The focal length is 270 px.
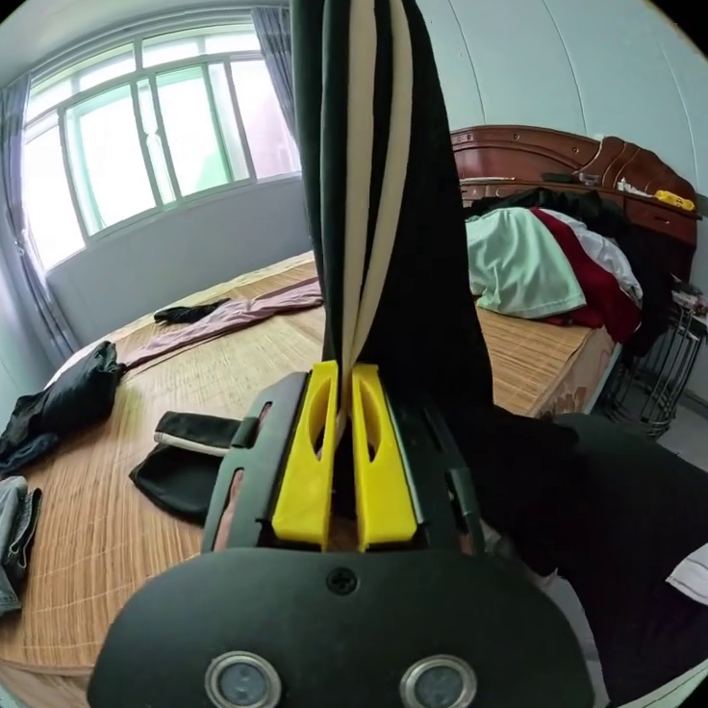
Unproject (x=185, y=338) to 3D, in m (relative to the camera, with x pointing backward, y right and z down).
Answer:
(-0.846, -0.594, -0.063)

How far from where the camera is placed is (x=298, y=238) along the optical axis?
2.63 metres

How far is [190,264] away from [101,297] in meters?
0.86

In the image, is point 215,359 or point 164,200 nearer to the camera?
point 215,359

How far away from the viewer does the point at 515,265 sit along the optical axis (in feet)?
2.00

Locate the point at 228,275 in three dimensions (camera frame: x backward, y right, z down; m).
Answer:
(-2.299, -1.153, -0.740)

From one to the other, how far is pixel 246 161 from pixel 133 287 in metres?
1.57

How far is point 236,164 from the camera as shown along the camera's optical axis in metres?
2.10

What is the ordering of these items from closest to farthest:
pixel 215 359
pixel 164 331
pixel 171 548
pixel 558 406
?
1. pixel 171 548
2. pixel 558 406
3. pixel 215 359
4. pixel 164 331

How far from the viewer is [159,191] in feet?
5.79

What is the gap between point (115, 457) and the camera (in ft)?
1.33

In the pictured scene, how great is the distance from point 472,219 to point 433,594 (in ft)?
3.30

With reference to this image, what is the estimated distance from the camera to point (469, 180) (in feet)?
4.43

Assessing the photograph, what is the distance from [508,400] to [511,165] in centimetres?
153.4

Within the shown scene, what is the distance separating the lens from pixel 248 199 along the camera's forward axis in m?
2.22

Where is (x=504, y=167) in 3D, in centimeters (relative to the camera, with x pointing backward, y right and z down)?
(-122.0, 87.2, -107.5)

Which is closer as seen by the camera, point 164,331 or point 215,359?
point 215,359

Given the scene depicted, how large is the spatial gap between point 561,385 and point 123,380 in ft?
3.87

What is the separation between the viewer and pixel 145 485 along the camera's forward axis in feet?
1.09

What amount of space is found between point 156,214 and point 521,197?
2613 millimetres

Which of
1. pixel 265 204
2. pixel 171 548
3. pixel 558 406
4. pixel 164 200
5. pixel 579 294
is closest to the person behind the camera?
pixel 171 548

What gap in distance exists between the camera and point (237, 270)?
2.34 meters
